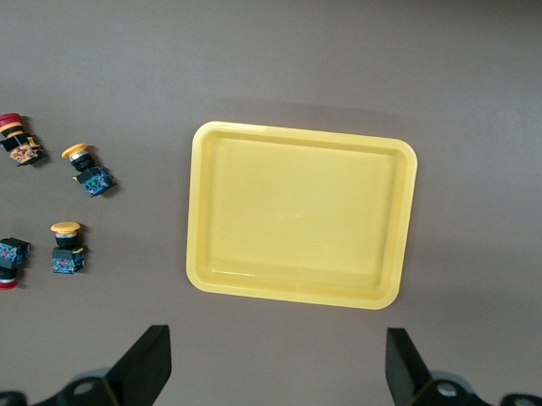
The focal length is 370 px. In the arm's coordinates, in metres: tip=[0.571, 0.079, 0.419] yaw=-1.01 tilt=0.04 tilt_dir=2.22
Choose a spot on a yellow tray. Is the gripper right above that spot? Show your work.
Yellow tray: pixel (299, 216)
Spot straight below the gripper: (308, 208)
Error right in the picture ≈ -0.014 m
Error up in the picture ≈ -0.011 m
Picture right, in the arm's axes = (cos(yaw), sin(yaw)) = (cos(-1.01), sin(-1.01)) = (0.532, -0.847)
Picture up, in the arm's axes = (-sin(yaw), cos(yaw)) = (0.847, 0.532)
Move = error right × picture right + error up × picture up = -0.014 × (0.532, -0.847) + (-0.011) × (0.847, 0.532) = (-0.017, 0.006) m
Target = tip + move = (0.571, 0.079) + (-0.017, 0.006) = (0.554, 0.085) m
Length of the move = √((-0.017)² + 0.006²) = 0.018 m
Lined up (within 0.02 m)? 0.018 < 0.02, so yes
